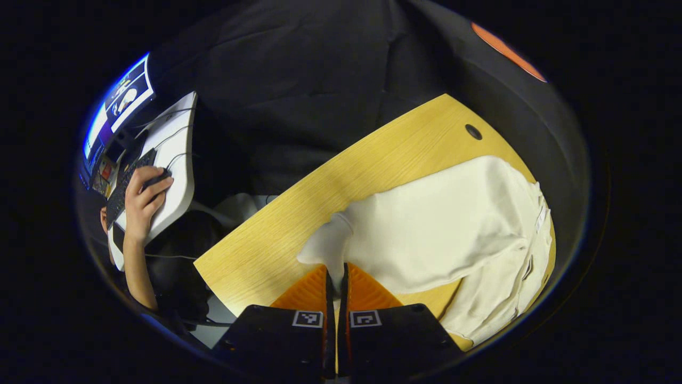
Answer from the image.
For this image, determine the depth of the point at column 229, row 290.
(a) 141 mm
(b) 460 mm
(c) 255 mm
a
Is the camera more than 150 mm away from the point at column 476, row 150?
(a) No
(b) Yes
b
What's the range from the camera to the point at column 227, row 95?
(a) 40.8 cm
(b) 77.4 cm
a
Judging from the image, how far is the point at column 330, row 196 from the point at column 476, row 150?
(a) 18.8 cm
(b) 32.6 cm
b
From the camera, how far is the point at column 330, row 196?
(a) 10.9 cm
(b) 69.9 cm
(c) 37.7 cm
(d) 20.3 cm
d
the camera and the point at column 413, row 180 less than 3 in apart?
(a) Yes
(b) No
b
